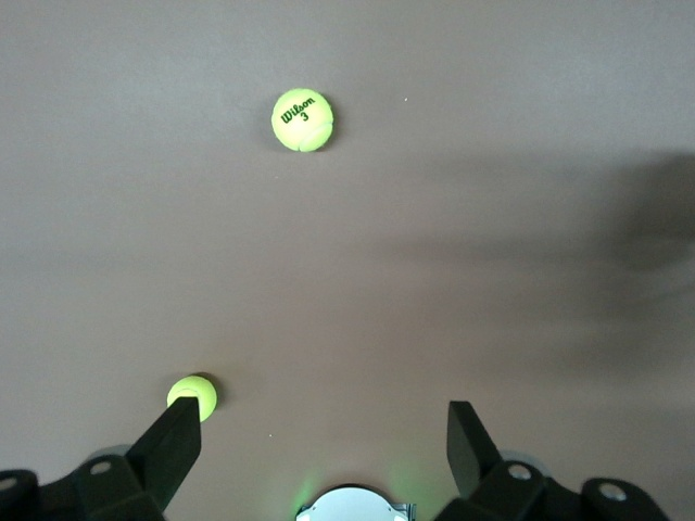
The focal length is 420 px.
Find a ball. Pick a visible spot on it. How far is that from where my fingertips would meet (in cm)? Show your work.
Where the fingertips would meet: at (324, 424), depth ≈ 16.4 cm
Ball: at (302, 114), depth ≈ 45.6 cm
Ahead = object depth - fingertip depth = 45.6 - 16.4 = 29.2 cm
Right of the fingertips ≈ -4.2 cm
Down from the fingertips ≈ -22.6 cm
Total distance = sqrt(ahead^2 + right^2 + down^2) = sqrt(29.2^2 + (-4.2)^2 + (-22.6)^2) = 37.2 cm
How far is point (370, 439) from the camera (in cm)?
67.0
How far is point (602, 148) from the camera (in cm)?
51.5
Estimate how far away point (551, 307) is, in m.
0.59
